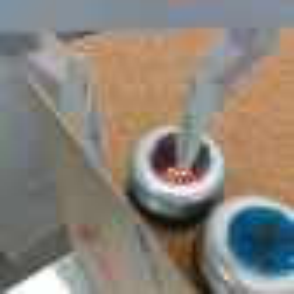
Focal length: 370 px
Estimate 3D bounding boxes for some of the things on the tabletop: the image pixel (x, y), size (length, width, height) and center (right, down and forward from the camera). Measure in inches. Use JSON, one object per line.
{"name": "silver bowl", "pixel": [173, 201], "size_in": [2.5, 2.3, 1.6], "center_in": [0.8, 0.9, 10.3]}

